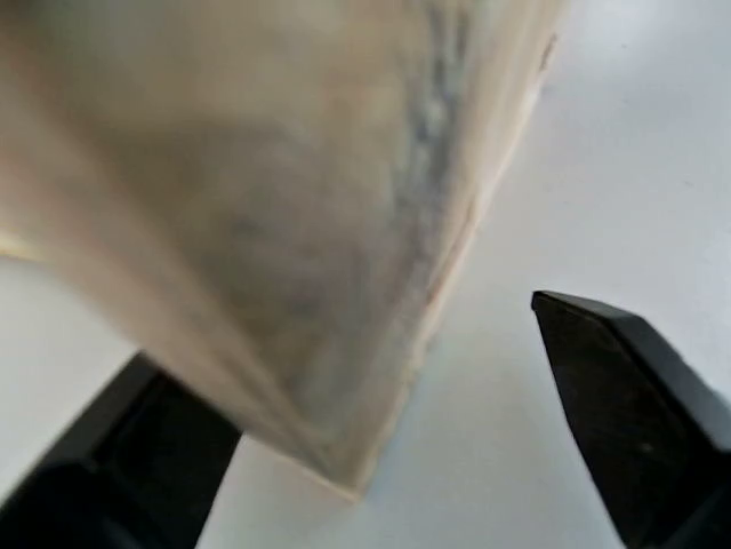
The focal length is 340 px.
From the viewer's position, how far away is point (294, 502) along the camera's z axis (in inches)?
3.56

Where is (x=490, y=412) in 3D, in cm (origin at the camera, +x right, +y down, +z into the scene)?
(3.3, 3.6, 10.4)

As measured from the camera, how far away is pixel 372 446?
9.4 centimetres

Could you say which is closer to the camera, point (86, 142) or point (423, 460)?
point (86, 142)

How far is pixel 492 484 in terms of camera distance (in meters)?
0.09

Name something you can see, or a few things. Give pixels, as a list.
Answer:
- board (264, 206)

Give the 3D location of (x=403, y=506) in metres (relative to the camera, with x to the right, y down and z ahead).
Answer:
(0.006, 0.057, 0.092)

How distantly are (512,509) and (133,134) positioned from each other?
0.12 m

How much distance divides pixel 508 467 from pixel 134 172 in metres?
0.11

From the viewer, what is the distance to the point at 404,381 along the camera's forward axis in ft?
0.34

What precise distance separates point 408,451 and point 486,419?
0.03 meters

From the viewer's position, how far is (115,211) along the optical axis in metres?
0.07

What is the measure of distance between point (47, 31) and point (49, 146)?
2.1 cm

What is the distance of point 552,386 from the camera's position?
0.346 ft

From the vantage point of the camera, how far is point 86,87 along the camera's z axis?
0.07 meters

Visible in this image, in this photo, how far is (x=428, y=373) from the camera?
0.351 ft
